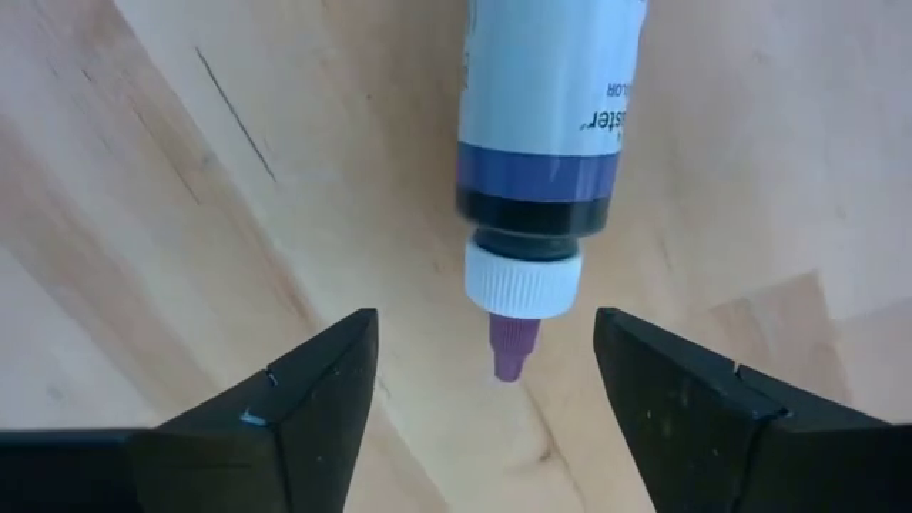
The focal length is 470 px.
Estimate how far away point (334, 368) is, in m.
0.077
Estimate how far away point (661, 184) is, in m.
0.124
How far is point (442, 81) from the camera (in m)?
0.117
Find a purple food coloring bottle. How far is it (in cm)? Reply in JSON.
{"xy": [546, 127], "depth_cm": 8.8}
